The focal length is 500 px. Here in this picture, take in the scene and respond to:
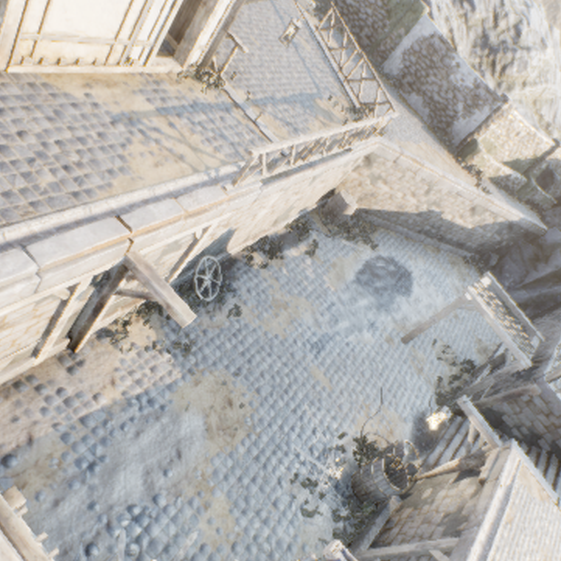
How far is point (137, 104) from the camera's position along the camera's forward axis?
417 inches

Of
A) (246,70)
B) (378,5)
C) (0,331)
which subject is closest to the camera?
(0,331)

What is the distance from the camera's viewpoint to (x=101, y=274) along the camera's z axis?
332 inches

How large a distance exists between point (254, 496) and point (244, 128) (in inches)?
349

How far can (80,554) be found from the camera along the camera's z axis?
24.9 feet

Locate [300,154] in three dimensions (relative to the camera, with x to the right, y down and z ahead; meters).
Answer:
(0.50, -3.04, 12.77)

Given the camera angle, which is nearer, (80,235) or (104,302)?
(80,235)

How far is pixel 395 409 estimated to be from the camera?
15.3 m

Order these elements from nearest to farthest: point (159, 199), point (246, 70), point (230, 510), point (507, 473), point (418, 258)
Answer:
point (159, 199)
point (230, 510)
point (507, 473)
point (246, 70)
point (418, 258)

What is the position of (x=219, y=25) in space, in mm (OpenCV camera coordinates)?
(-1429, -5894, 12452)

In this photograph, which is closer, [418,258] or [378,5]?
[418,258]

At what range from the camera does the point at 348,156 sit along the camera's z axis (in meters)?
16.4

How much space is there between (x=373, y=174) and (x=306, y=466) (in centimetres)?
1270

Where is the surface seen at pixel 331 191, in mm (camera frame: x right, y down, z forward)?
(2054, -3427, 20495)

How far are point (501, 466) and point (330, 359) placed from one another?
562 centimetres

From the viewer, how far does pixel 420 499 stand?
38.7 ft

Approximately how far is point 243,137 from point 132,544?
30.6 feet

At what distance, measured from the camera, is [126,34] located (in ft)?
33.8

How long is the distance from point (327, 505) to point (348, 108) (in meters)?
13.4

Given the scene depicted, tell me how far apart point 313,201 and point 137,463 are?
12.3 meters

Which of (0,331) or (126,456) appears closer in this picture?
(0,331)

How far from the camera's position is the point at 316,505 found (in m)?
11.1

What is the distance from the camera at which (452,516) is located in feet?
33.5
